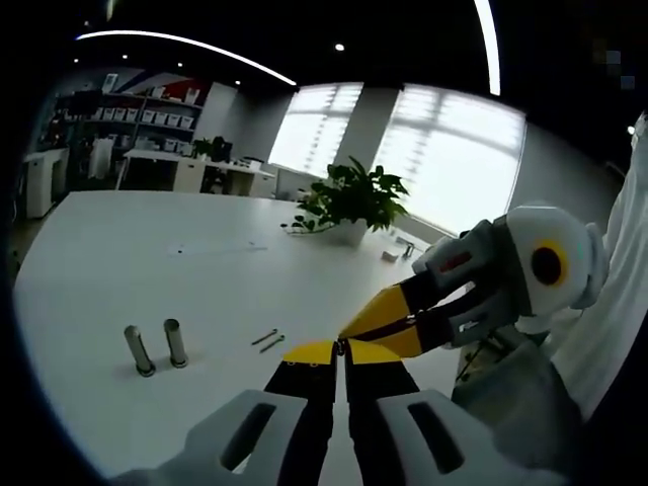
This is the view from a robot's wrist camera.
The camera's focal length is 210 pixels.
**Question:** How far from the camera would you say the potted plant seen at 349,197 is? (in millimeters)
**Answer:** 868

**Question:** What is the distance between the camera and the spot at 161,233? (in millimeters)
**Answer:** 421

**Question:** Please report the distance between the lens and the spot at 460,157. (in millimeters)
**Answer:** 2050

**Question:** Which of the spot at 236,345 or the spot at 267,258 is the shorter distance from the camera?
**Answer:** spot at 236,345

**Question:** How far is the spot at 447,173 from the potted plant seen at 349,197? (in millimeters)
**Answer:** 1907

**Question:** Give the depth of the spot at 447,173 relative to the camera. (in millimeters)
**Answer:** 2171

**Question:** The spot at 467,109 vs the spot at 455,247: is the first one farther from the camera?
**Answer:** Yes.

**Question:** Distance between the spot at 460,157 and the spot at 455,247 please
(in millimeters)
**Answer:** 2575

